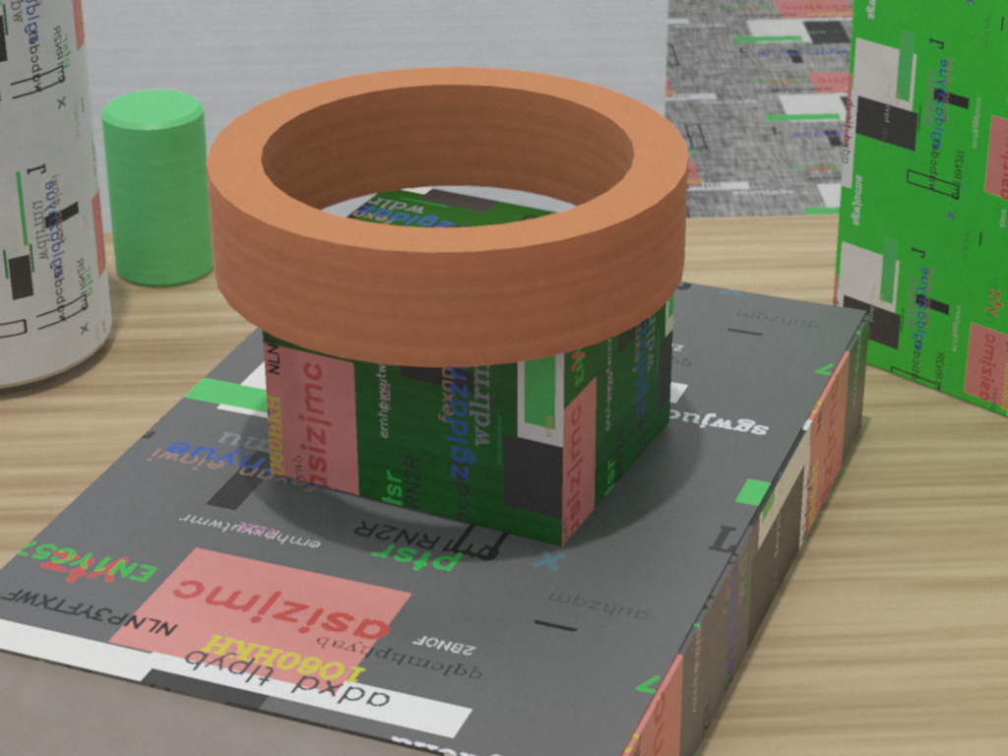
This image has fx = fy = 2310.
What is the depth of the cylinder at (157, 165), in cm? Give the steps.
True span ~ 5.5 cm
Endpoints: (150, 89), (168, 285)
Span in the image = sqrt((168 - 150)**2 + (285 - 89)**2) = 197 px
Depth = focal length * true span / span in the image = 2310 * 5.5 / 197 = 64.5 cm
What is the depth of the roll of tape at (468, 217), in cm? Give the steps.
True span ~ 9.4 cm
Endpoints: (211, 217), (685, 217)
Span in the image = 685 - 211 = 474 px
Depth = focal length * true span / span in the image = 2310 * 9.4 / 474 = 45.8 cm
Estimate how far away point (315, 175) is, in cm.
49.8
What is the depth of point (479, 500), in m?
0.47
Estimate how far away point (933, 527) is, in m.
0.54
